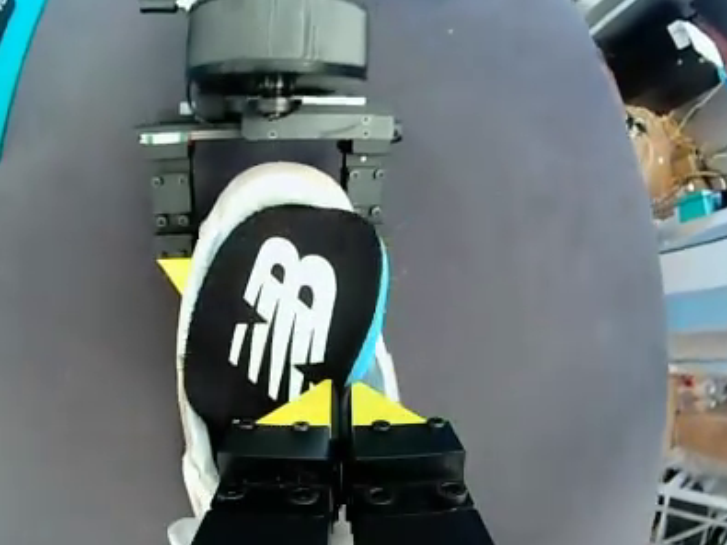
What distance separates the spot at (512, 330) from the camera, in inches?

11.5 in

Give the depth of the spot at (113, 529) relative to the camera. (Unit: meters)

0.188 m

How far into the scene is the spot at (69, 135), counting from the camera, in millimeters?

209 mm

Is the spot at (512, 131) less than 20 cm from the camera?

no

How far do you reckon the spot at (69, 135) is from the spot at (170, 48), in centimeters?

10.3 cm

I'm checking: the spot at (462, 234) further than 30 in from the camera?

no

